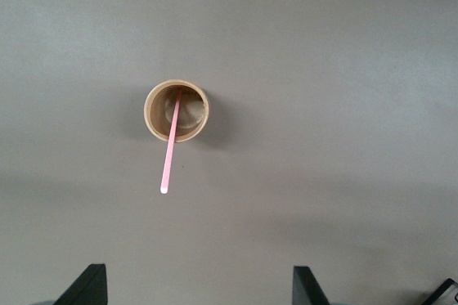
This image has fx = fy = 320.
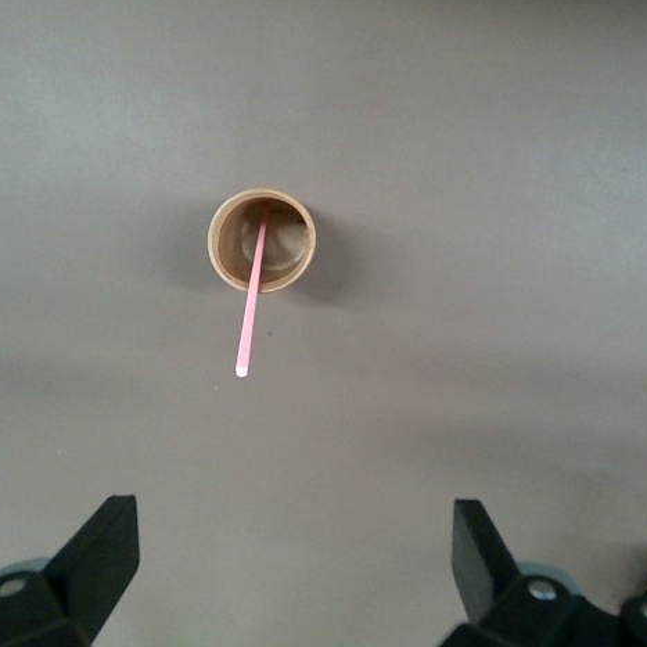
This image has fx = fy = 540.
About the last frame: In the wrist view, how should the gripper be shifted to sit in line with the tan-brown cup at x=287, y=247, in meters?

0.033 m left, 0.085 m up

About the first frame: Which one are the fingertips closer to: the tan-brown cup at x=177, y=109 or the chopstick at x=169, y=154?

the chopstick

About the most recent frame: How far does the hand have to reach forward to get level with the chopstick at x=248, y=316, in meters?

about 0.223 m

